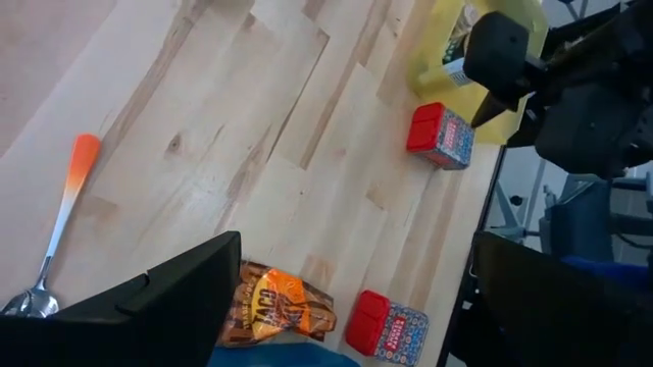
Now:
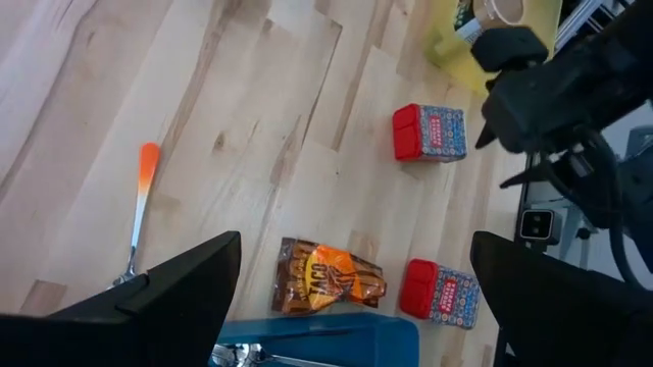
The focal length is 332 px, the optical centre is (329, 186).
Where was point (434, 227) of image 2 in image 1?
[390, 259]
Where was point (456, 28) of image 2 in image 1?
[444, 62]
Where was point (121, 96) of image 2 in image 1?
[59, 72]
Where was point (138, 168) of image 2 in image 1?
[69, 162]
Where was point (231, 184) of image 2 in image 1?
[181, 192]
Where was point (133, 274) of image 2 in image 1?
[44, 289]
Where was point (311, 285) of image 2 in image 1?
[257, 313]
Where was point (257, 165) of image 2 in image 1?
[215, 175]
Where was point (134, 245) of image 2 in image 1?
[50, 254]
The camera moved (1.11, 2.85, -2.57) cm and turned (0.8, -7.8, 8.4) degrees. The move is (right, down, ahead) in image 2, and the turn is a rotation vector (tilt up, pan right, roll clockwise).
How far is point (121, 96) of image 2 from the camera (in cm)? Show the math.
Same point in image 1: (59, 72)
Lens distortion: small
Without the rotation = (59, 72) rotated by (-0.8, 7.8, -8.4) degrees = (116, 121)
Disparity in y = 121 - 96 = 25 px
Pixels from centre = 121 - 186 = -65 px
Depth = (focal length · move down - pixels from centre · move ahead) / disparity = (332 · 2.85 - (-65) · (-2.57)) / 25 = (946.2 - 167.05) / 25 = 779.15 / 25 = 31.2 cm
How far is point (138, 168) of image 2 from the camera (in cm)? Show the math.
Same point in image 1: (69, 162)
Lens distortion: small
Without the rotation = (69, 162) rotated by (-0.8, 7.8, -8.4) degrees = (135, 200)
Disparity in y = 200 - 168 = 32 px
Pixels from centre = 200 - 186 = 14 px
Depth = (focal length · move down - pixels from centre · move ahead) / disparity = (332 · 2.85 - 14 · (-2.57)) / 32 = (946.2 - (-35.98)) / 32 = 982.18 / 32 = 30.7 cm
